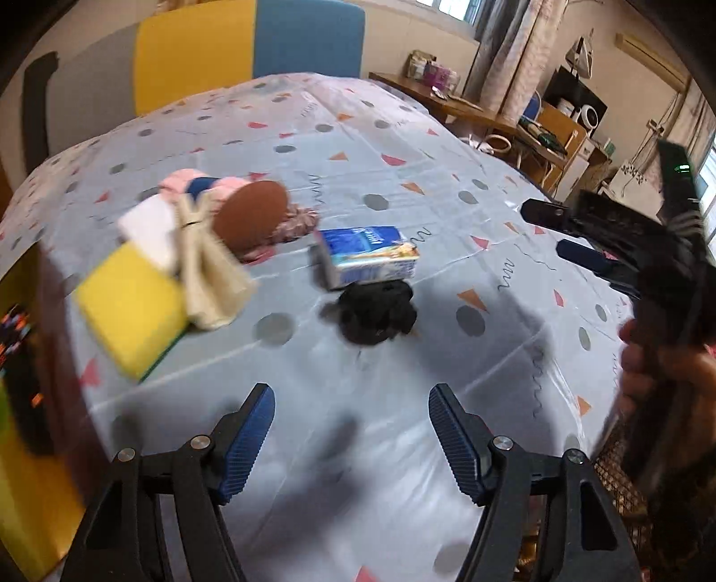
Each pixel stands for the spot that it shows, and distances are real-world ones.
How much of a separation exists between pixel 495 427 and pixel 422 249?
0.604ft

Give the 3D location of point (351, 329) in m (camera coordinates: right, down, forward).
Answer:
(0.000, 0.013, 0.204)

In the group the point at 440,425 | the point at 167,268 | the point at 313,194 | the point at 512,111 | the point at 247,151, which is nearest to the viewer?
the point at 440,425

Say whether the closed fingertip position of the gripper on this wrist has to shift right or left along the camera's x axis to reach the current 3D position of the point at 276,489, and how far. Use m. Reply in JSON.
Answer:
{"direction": "left", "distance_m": 0.044}

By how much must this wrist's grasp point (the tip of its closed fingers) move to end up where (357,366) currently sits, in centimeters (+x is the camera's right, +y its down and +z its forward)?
(0.4, 0.3, 5.9)

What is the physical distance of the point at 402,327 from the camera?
0.641ft

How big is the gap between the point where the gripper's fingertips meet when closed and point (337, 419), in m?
0.049

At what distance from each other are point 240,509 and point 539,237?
0.490 m

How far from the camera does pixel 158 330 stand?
147 millimetres

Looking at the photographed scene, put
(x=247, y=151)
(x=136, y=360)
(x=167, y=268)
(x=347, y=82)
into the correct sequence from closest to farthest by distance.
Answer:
(x=136, y=360) → (x=167, y=268) → (x=247, y=151) → (x=347, y=82)

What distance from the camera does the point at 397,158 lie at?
1.200 ft

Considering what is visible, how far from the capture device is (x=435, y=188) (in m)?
0.341

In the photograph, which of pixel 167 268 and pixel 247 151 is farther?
pixel 247 151

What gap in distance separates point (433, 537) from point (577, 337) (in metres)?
0.275

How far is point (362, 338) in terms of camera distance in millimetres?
202

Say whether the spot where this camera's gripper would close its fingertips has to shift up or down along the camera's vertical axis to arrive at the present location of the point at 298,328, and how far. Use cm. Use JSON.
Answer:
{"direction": "up", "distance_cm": 2.3}

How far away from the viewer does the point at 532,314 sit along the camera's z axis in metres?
0.252

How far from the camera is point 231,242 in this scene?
0.188m

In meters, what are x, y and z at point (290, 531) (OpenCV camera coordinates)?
(-0.035, 0.127, 0.120)

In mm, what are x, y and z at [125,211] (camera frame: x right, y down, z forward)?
(-269, -120, 228)

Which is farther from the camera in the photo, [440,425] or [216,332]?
[216,332]

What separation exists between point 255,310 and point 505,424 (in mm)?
214

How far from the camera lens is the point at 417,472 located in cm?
15.3

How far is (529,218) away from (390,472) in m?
0.197

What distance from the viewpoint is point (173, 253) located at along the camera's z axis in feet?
0.616

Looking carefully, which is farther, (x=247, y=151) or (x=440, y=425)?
(x=247, y=151)

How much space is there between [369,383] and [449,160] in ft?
1.389
